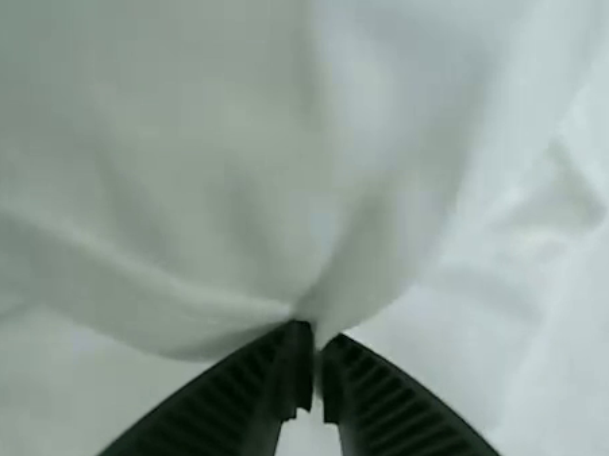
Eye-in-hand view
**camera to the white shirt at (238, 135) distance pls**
Approximately 4.6 inches

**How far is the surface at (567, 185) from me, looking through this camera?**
Approximately 4.6 inches

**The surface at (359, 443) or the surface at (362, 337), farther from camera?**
The surface at (362, 337)

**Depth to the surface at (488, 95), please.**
Approximately 4.4 inches

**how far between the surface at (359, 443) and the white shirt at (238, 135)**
Approximately 2.4 inches

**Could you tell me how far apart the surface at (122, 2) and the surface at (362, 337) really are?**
Approximately 3.1 inches

